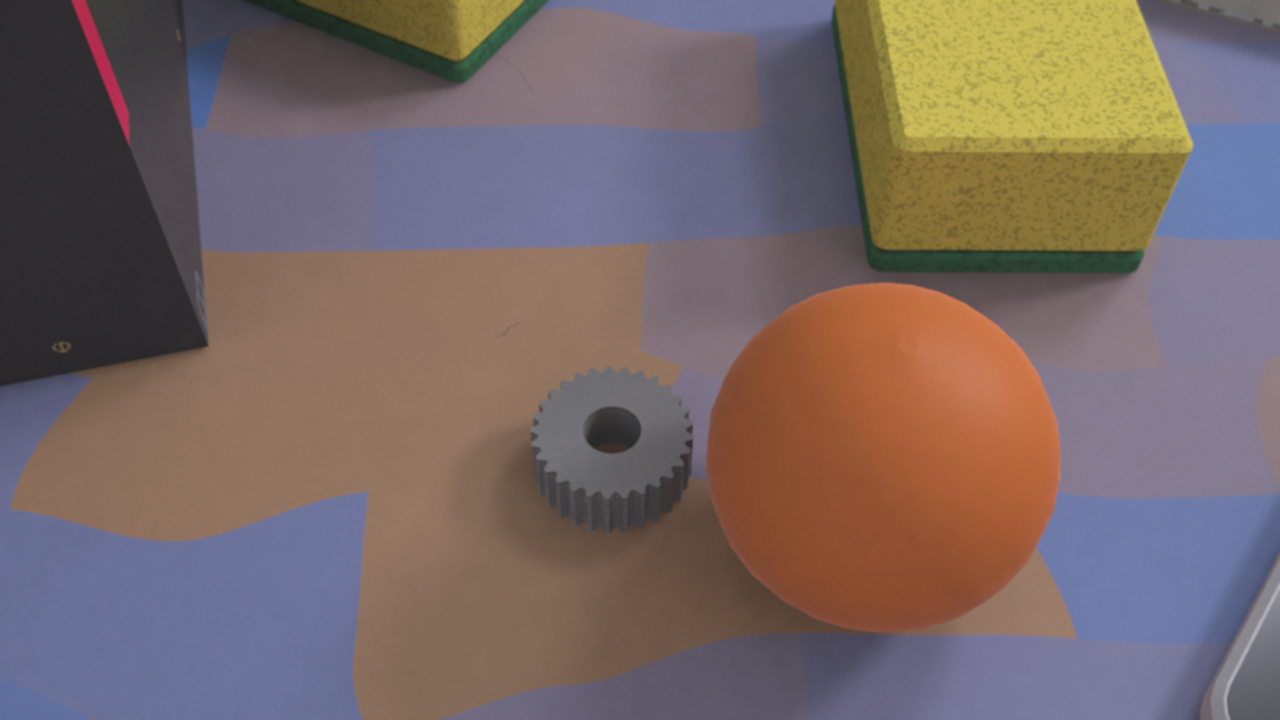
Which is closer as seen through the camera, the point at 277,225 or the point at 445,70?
the point at 277,225

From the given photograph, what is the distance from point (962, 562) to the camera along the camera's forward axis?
18.9 cm

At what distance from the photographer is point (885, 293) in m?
0.201

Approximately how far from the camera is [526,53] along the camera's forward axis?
0.322m

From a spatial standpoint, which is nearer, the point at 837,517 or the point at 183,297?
the point at 837,517

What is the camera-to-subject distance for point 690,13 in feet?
1.093

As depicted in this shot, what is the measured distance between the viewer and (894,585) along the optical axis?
0.190m

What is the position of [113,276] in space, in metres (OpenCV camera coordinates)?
(-0.098, -0.016, 0.241)

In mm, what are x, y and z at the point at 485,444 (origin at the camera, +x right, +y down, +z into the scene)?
(-30, 16, 248)

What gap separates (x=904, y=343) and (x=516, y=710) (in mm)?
88

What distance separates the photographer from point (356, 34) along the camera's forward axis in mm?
320

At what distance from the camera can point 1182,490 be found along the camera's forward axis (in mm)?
242

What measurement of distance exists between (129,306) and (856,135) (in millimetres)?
158

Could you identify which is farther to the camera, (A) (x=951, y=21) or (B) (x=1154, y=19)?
(B) (x=1154, y=19)

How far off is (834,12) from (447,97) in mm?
99

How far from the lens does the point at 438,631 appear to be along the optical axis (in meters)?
0.223

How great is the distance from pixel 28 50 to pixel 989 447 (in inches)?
6.24
